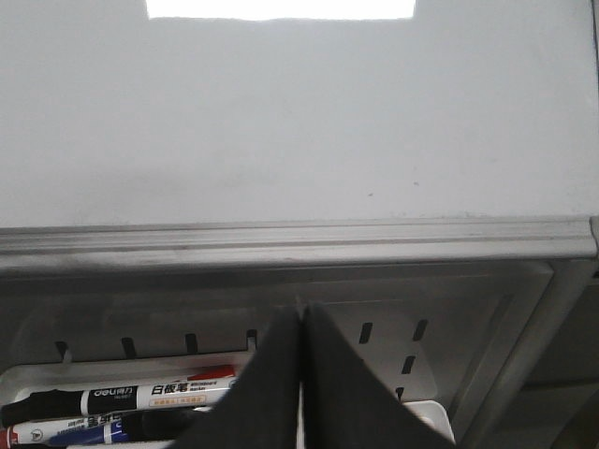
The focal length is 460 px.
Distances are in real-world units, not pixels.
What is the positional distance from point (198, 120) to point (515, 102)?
0.14 m

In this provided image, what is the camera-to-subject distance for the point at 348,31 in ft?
0.68

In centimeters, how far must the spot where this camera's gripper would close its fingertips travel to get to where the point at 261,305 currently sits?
16.1

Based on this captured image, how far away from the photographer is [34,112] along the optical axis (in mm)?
189

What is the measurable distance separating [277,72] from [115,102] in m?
0.07

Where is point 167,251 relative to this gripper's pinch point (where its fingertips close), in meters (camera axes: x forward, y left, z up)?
(0.072, 0.057, 0.017)

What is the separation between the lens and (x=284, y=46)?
203mm

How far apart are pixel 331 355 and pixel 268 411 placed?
20mm

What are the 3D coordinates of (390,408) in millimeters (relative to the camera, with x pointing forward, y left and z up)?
(70, -13, -29)

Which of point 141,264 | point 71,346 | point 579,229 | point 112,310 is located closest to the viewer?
point 141,264

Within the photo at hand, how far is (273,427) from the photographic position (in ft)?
0.21

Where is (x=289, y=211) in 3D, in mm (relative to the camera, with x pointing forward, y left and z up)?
(196, 6, 1)

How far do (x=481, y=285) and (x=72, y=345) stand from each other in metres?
0.26

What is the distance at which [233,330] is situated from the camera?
29.7 centimetres

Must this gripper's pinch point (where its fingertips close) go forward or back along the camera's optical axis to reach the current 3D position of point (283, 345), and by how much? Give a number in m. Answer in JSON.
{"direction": "back", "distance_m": 0.027}

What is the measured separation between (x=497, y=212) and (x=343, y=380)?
153mm

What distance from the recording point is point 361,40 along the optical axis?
20.7cm

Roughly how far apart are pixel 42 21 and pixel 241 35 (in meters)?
0.08

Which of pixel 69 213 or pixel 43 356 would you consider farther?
pixel 43 356

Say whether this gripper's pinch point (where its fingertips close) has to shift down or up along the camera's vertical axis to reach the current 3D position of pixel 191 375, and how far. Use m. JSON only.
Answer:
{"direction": "down", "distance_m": 0.074}

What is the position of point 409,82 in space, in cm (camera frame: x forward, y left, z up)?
(20.8, -4.8, 6.0)

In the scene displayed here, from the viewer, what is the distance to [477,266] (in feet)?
0.68

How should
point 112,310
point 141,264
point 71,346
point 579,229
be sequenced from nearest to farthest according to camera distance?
point 141,264
point 579,229
point 112,310
point 71,346

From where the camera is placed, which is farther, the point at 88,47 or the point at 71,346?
the point at 71,346

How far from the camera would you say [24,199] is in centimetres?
18.6

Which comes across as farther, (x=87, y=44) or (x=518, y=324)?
(x=518, y=324)

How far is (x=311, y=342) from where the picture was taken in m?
0.09
